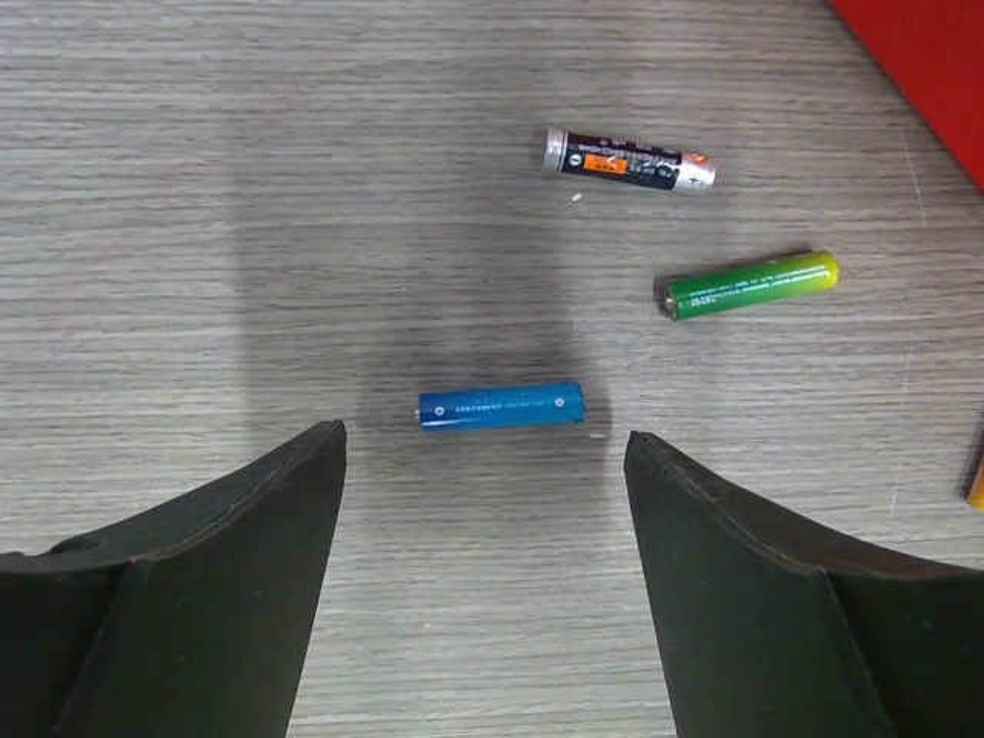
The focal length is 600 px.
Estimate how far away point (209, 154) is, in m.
0.148
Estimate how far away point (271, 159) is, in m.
0.149
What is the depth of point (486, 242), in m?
0.156
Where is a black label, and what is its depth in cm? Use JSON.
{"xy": [617, 160], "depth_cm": 14.4}
